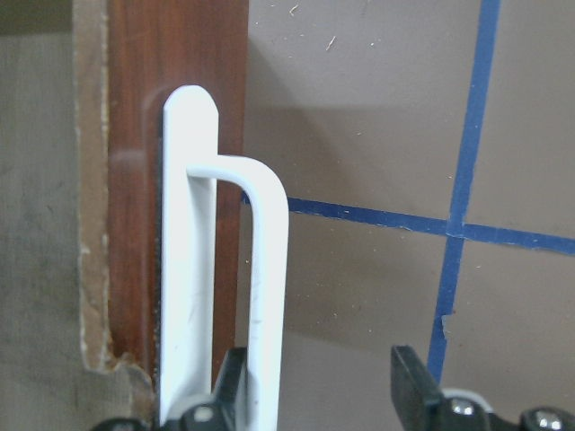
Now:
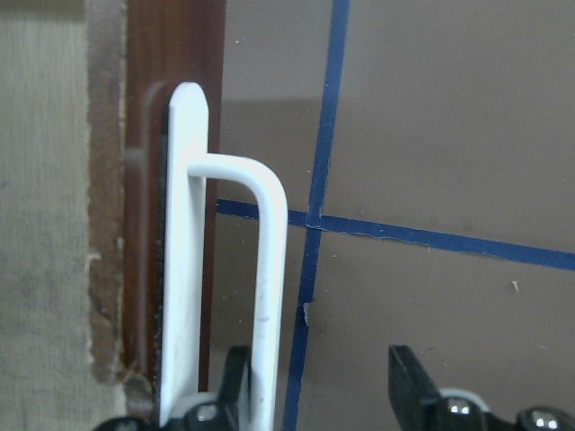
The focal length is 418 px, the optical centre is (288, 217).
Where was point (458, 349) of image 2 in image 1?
out of view
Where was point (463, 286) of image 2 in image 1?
out of view
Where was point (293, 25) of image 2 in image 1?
[435, 23]
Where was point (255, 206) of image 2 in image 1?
[389, 213]
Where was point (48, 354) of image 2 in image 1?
hidden
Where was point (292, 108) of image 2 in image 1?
[433, 111]
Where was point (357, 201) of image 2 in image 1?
[506, 209]
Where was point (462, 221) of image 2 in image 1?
out of view
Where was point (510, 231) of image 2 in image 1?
out of view
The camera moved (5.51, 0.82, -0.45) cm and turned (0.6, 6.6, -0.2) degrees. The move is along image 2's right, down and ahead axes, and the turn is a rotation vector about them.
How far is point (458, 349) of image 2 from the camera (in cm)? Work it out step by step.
In image 1: out of view, so can't triangulate
Depth by eye ≈ 25.0 cm
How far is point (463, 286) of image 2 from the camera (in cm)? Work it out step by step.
In image 1: out of view, so can't triangulate
Depth by eye ≈ 24.6 cm
